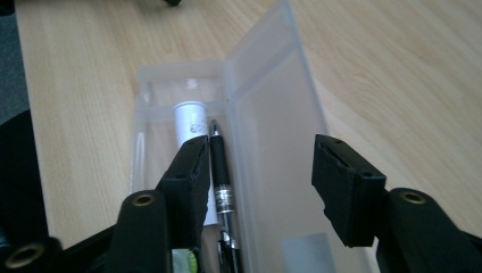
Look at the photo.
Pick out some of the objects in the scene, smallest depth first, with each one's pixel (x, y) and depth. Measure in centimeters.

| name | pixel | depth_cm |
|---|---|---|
| black pen | [229, 253] | 15.7 |
| white cylindrical tube | [190, 116] | 18.4 |

